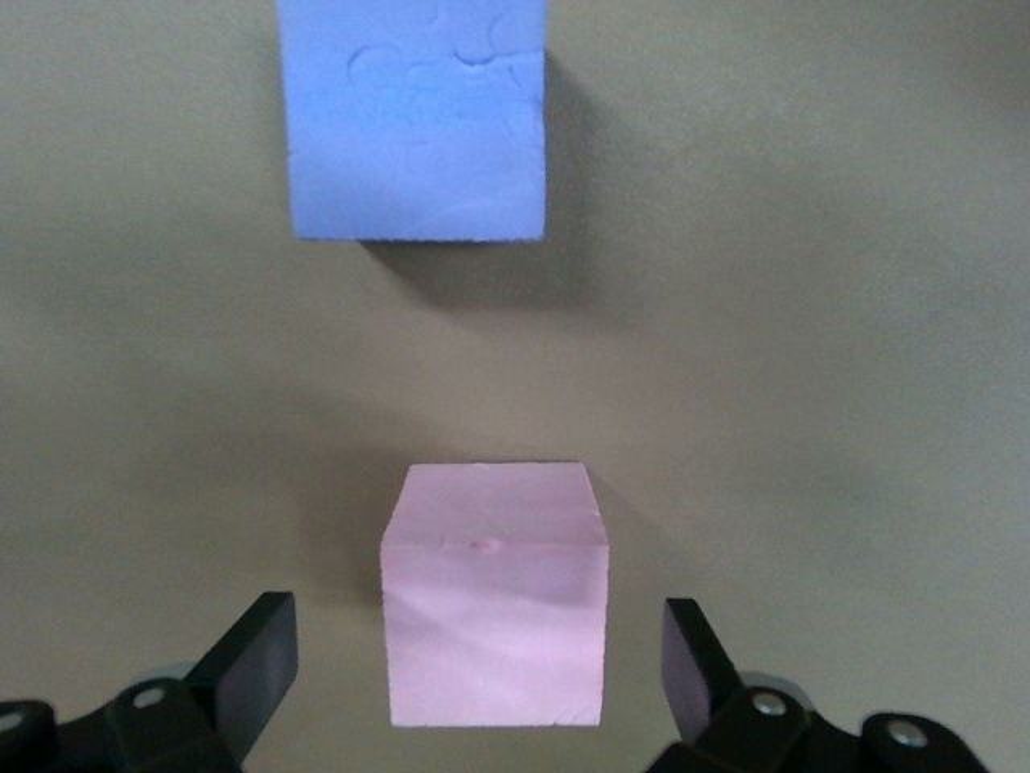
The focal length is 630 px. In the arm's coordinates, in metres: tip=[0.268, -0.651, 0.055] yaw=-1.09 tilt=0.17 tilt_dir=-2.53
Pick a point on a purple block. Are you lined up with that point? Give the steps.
Purple block: at (494, 628)
Going straight down, the gripper lands at: (480, 629)
Error right in the image ≈ 0.004 m
Error up in the image ≈ 0.003 m
Image right, in the arm's axes = (cos(yaw), sin(yaw)) = (cos(-1.09), sin(-1.09)) = (0.462, -0.887)
Image up, in the arm's axes = (-sin(yaw), cos(yaw)) = (0.887, 0.462)
Move = error right · image right + error up · image up = 0.004 · (0.462, -0.887) + 0.003 · (0.887, 0.462) = (0.005, -0.002) m
New position = tip + move = (0.268, -0.651) + (0.005, -0.002) = (0.273, -0.653) m
Length of the move = √(0.005² + (-0.002)²) = 0.005 m
Lined up (within 0.02 m)? 0.005 < 0.02, so yes
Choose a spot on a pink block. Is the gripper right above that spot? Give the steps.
Pink block: at (496, 593)
Going straight down, the gripper lands at: (480, 629)
Error right in the image ≈ 0.004 m
Error up in the image ≈ 0.012 m
Image right, in the arm's axes = (cos(yaw), sin(yaw)) = (cos(-1.09), sin(-1.09)) = (0.462, -0.887)
Image up, in the arm's axes = (-sin(yaw), cos(yaw)) = (0.887, 0.462)
Move = error right · image right + error up · image up = 0.004 · (0.462, -0.887) + 0.012 · (0.887, 0.462) = (0.012, 0.002) m
New position = tip + move = (0.268, -0.651) + (0.012, 0.002) = (0.280, -0.649) m
Length of the move = √(0.012² + 0.002²) = 0.012 m
Lined up (within 0.02 m)? 0.012 < 0.02, so yes
